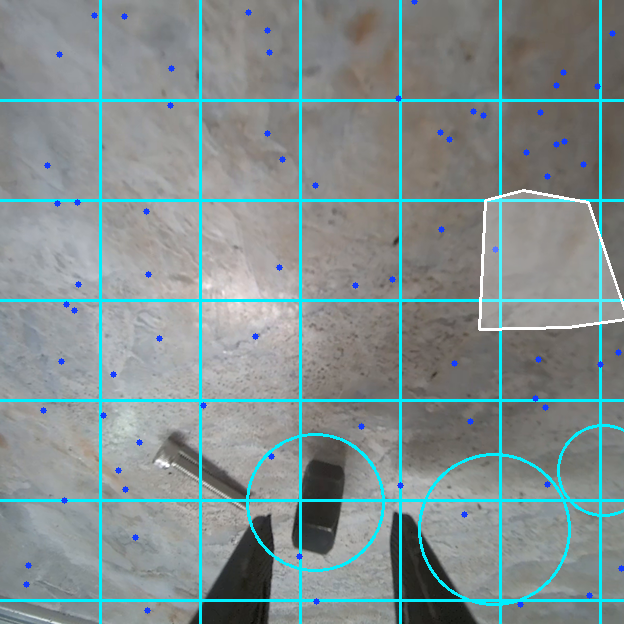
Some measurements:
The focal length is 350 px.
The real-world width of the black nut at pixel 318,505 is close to 12 mm.
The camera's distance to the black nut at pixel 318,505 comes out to 99 mm.
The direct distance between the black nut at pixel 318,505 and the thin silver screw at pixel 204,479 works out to 42 mm.
